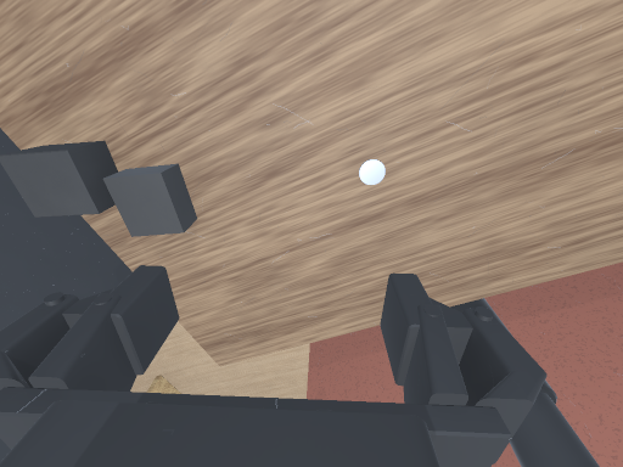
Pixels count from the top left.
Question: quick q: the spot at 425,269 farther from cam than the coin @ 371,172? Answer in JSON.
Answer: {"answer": true}

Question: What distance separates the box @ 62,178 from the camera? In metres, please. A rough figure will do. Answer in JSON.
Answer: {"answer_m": 0.22}

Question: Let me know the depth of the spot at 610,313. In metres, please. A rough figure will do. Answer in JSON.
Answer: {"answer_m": 0.53}

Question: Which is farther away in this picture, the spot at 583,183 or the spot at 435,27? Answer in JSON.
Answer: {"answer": "spot at 583,183"}

